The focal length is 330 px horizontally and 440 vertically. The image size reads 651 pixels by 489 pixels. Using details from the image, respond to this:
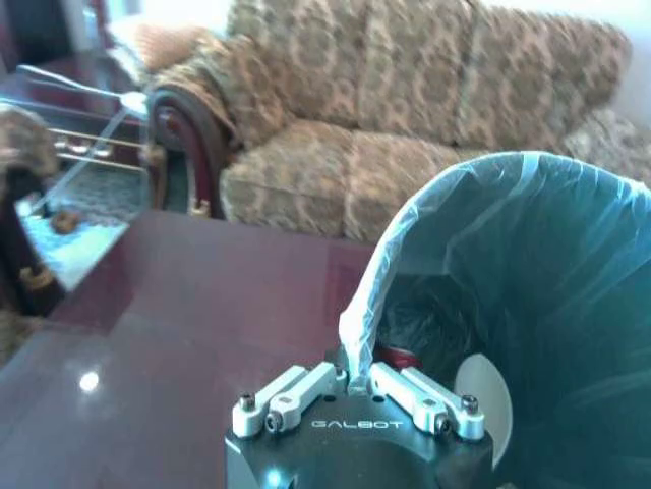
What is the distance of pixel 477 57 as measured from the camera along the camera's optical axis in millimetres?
1682

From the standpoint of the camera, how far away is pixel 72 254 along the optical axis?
5.285ft

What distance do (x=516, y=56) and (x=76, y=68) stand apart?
91.01 inches

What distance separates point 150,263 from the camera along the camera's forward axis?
0.870 metres

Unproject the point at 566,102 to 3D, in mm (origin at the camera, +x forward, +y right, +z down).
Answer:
(1675, 1195, -556)

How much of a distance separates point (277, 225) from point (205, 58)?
24.42 inches

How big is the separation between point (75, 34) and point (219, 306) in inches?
87.95

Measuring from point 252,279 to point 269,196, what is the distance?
22.51 inches

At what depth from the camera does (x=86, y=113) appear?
4.892 ft

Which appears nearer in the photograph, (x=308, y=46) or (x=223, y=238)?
(x=223, y=238)

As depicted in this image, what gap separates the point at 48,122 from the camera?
4.920 feet

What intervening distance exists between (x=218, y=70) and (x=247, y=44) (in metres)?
0.269

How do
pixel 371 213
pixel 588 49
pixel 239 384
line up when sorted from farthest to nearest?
pixel 588 49
pixel 371 213
pixel 239 384

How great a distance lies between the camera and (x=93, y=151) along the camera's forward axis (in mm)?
1543

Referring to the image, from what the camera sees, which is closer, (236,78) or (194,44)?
(236,78)

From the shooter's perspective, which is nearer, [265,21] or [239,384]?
[239,384]

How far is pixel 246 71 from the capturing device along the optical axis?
147.3 cm

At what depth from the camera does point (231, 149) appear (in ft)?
4.733

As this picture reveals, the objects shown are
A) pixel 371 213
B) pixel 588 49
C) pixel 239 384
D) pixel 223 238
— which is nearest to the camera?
pixel 239 384

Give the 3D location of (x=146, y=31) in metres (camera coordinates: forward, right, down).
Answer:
(1.665, -0.936, -0.825)

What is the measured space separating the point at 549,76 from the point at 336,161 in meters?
1.136

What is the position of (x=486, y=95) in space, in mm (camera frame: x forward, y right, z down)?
(1702, 802, -591)

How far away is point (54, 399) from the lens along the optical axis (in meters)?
0.585
